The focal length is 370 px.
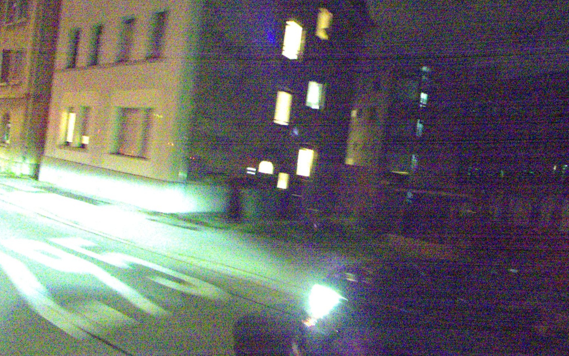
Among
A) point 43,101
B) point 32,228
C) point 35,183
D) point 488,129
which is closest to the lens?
point 32,228

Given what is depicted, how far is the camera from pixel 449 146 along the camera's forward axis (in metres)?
34.1

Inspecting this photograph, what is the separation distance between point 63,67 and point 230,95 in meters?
8.44

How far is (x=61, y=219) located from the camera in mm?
9098

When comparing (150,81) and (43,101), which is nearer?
(150,81)

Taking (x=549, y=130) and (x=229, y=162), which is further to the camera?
(x=549, y=130)

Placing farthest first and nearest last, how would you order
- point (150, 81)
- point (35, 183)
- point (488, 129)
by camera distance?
point (488, 129), point (35, 183), point (150, 81)

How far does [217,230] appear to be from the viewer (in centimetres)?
925

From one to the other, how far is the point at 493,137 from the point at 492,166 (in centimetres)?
388

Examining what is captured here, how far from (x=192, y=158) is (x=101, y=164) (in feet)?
13.8

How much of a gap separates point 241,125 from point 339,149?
7.35m

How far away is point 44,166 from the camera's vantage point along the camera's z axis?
1679cm

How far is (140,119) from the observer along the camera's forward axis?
12928 mm

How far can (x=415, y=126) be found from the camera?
112ft

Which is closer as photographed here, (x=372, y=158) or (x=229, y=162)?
(x=229, y=162)

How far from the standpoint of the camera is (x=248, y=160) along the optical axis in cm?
1417

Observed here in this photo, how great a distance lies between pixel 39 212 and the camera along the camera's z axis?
9.60 meters

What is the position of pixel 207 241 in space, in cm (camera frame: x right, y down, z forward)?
(-163, 131, 803)

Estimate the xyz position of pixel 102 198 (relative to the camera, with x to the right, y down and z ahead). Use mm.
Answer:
(-6333, 698, 13233)

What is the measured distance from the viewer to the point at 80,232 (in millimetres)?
7891

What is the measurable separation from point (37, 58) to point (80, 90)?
569 centimetres

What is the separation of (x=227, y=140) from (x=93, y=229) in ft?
18.9

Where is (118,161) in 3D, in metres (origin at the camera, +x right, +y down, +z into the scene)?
(-5.79, -0.55, 13.29)
